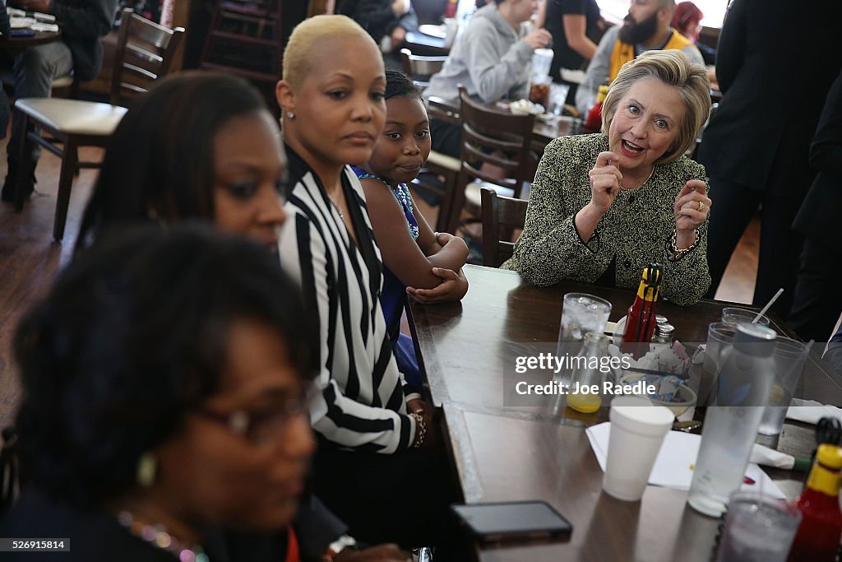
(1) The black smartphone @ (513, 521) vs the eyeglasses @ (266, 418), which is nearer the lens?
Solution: The eyeglasses
